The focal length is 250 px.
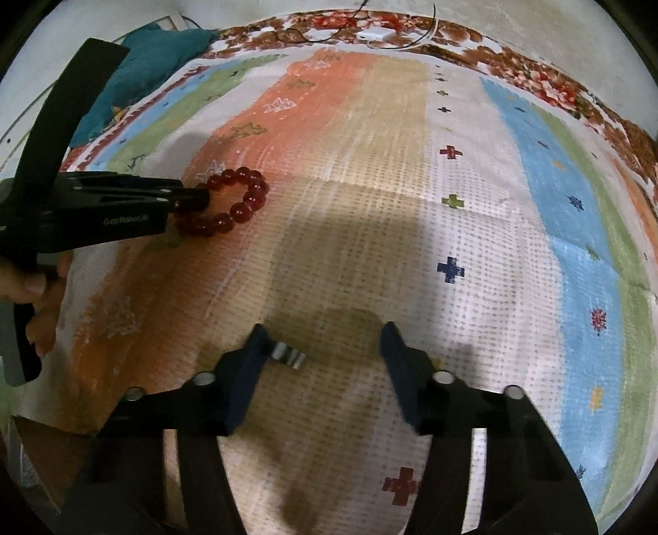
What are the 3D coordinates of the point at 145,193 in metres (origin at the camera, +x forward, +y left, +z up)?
(0.108, 0.100, 0.042)

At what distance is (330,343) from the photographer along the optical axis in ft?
0.383

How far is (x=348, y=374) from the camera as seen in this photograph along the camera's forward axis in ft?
0.356

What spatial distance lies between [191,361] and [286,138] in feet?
0.629

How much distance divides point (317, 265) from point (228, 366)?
7.5cm

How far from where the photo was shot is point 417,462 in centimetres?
8.4

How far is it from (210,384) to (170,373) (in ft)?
0.214

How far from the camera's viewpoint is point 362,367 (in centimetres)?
11.0

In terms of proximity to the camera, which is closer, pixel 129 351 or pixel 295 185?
pixel 129 351

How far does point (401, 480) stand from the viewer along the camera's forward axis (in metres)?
0.080

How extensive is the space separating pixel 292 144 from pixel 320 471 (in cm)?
22.7

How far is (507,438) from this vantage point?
46 millimetres

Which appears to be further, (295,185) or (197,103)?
(197,103)

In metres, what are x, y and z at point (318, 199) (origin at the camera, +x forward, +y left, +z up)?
(0.161, 0.006, 0.046)

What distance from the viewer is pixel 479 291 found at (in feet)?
0.399

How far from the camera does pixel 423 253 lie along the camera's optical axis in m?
0.136

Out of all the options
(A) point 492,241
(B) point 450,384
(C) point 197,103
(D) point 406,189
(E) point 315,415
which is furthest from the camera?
(C) point 197,103
